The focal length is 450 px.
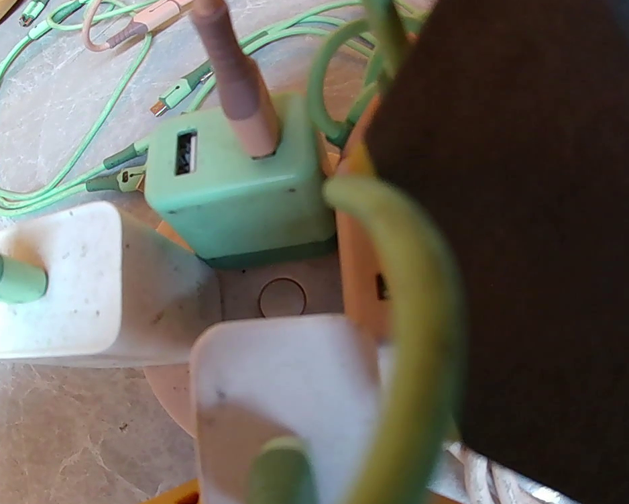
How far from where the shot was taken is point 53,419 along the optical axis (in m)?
0.161

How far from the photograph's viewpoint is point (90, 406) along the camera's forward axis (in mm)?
160

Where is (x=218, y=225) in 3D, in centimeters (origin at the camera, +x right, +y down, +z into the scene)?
(-2.2, -0.6, 10.4)

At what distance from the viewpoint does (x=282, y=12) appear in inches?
7.89

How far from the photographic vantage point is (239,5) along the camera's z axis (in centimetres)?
20.6

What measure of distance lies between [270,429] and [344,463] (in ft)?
0.037

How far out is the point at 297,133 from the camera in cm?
9.1

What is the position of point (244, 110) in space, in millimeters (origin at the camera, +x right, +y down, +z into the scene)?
(-12, -26, 78)

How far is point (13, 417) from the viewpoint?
0.163 meters

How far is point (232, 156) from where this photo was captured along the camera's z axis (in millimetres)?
93

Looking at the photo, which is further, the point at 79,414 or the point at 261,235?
the point at 79,414

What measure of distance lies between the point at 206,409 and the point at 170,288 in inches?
1.84

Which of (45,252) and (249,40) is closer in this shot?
(45,252)

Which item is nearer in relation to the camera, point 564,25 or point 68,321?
point 564,25

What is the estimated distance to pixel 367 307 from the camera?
0.084 m

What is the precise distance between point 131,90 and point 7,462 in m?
0.196

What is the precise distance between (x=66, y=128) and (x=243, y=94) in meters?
0.176
